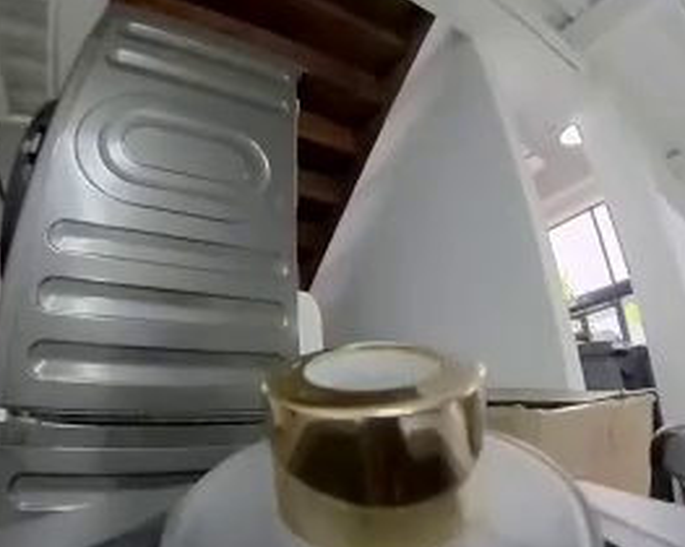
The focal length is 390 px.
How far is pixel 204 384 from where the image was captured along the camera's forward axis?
57.6cm

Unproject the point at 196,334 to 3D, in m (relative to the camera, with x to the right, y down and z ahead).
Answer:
(-0.229, 0.095, 0.597)

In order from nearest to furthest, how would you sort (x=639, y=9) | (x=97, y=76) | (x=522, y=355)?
(x=97, y=76), (x=522, y=355), (x=639, y=9)

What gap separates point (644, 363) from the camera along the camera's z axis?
4.898ft

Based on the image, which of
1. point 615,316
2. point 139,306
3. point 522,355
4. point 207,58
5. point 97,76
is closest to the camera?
point 139,306

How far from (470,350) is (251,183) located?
0.983m

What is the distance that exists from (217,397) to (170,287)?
7.31 inches

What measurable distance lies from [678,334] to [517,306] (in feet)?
3.040

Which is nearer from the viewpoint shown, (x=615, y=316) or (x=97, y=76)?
(x=97, y=76)

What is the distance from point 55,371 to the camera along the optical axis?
1.546 ft

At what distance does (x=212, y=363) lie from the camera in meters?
0.594

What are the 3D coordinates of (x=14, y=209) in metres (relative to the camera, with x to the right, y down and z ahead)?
(-0.522, -0.103, 0.532)

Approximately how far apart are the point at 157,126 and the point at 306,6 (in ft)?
3.668

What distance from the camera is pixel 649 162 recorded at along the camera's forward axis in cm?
241.4

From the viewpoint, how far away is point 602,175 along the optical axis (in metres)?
1.775

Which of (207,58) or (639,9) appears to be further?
(639,9)

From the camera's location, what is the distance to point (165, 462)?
0.507 meters

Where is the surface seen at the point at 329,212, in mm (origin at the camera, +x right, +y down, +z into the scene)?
(-71, -324, 2068)

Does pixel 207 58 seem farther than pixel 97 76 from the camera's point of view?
Yes

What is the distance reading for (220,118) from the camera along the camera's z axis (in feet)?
2.477

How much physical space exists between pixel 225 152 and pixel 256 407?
0.475 metres

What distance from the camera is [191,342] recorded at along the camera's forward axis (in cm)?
58.9

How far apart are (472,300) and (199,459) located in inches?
43.22
